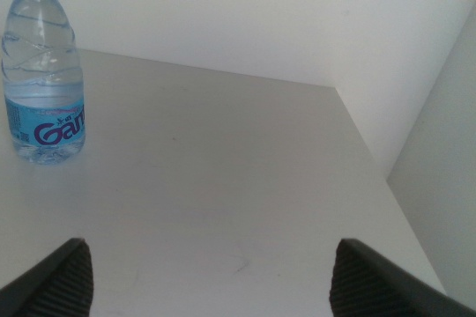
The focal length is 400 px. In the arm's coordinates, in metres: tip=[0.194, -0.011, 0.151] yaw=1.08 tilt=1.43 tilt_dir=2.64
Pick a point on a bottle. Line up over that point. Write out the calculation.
Bottle: pixel (41, 70)
Spot straight below the gripper: below the image
Offset right in the image ≈ -0.126 m
Offset up in the image ≈ 0.222 m
Image right, in the arm's axes = (cos(yaw), sin(yaw)) = (cos(1.08), sin(1.08)) = (0.471, 0.882)
Image up, in the arm's axes = (-sin(yaw), cos(yaw)) = (-0.882, 0.471)
Move = offset right * image right + offset up * image up = -0.126 * (0.471, 0.882) + 0.222 * (-0.882, 0.471) = (-0.255, -0.007) m
Goal = tip + move = (0.194, -0.011) + (-0.255, -0.007) = (-0.061, -0.018) m
Distance to move = sqrt((-0.255)^2 + (-0.007)^2) = 0.255 m
Lined up before the move (within 0.02 m)? 0.255 >= 0.02, so no
